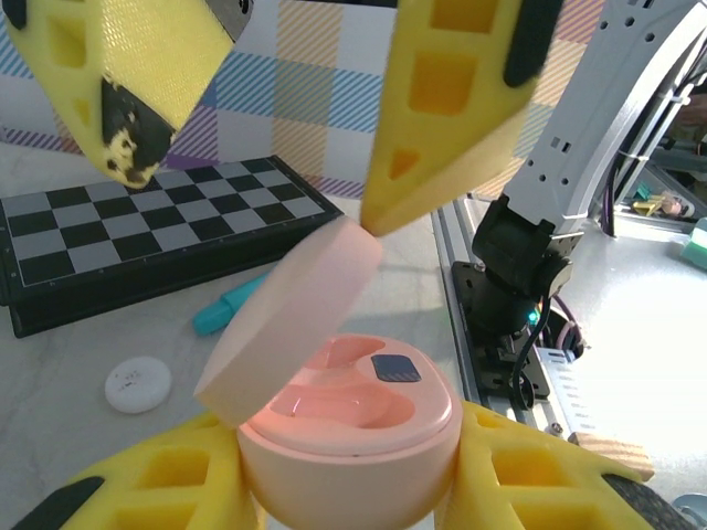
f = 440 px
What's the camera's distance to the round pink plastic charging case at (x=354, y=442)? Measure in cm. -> approx. 6.0 cm
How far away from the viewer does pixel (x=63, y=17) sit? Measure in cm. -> approx. 9.0 cm
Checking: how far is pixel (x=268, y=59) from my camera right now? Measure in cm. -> approx. 62.9 cm
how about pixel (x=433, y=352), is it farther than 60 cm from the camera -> no
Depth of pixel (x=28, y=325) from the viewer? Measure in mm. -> approx. 381 mm
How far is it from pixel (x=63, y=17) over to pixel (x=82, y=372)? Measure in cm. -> approx. 35.0 cm
